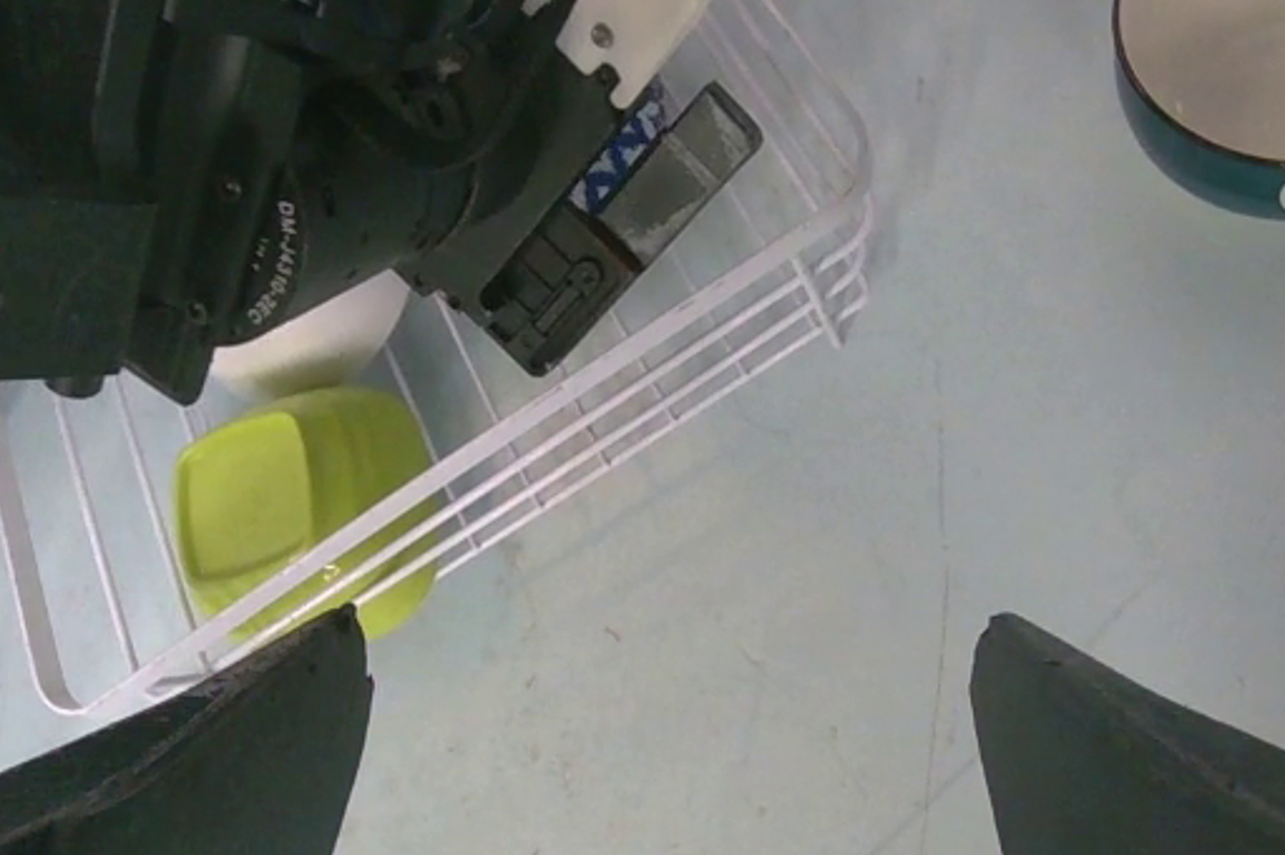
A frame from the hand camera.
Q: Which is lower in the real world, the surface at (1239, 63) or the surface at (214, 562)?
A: The surface at (1239, 63)
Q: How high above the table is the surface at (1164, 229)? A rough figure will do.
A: 0 centimetres
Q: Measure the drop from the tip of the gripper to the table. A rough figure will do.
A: 23 centimetres
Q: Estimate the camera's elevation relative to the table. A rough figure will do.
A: 37 centimetres
